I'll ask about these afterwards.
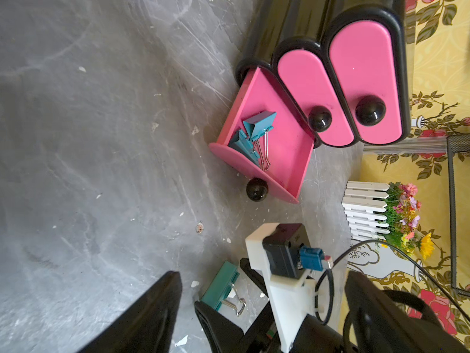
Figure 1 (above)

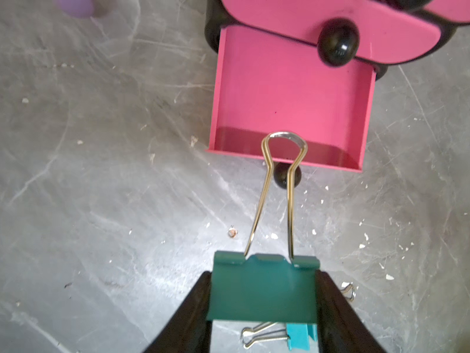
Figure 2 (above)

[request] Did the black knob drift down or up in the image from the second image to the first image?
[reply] down
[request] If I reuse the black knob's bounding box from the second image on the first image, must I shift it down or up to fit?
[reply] down
